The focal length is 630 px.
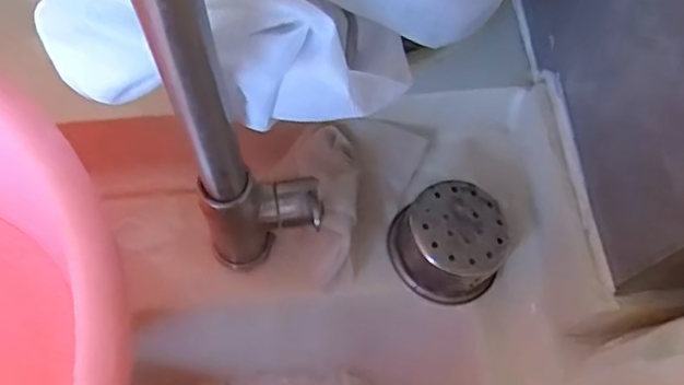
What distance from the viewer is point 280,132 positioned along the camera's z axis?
0.416 m

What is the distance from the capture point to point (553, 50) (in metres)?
0.390

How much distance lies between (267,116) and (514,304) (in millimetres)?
220

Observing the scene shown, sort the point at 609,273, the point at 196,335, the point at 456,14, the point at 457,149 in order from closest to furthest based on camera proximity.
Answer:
the point at 456,14 < the point at 609,273 < the point at 457,149 < the point at 196,335

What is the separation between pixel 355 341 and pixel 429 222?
0.810 feet

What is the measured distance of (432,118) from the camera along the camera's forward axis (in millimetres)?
444

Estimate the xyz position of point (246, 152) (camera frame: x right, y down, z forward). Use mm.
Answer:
(-63, -26, 413)

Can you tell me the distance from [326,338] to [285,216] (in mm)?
252

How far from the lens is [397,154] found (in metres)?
0.438

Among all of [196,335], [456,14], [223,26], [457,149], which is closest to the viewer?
[223,26]

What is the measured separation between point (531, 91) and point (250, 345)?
1.112 ft

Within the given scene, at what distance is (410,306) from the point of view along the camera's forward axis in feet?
1.928

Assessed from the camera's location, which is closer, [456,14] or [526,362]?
[456,14]

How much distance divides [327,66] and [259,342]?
387mm

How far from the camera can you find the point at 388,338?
58.8 centimetres

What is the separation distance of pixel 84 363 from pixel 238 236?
13.2 cm

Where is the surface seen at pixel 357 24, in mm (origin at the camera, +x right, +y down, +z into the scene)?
(7, -78, 293)

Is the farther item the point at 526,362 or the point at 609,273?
the point at 526,362

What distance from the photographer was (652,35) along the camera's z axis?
0.289 meters

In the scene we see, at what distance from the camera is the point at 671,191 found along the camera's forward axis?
0.285 m

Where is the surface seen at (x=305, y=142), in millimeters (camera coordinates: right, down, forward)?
(-25, -33, 422)

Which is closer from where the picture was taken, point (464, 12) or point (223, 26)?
point (223, 26)

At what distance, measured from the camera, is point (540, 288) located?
40.1cm
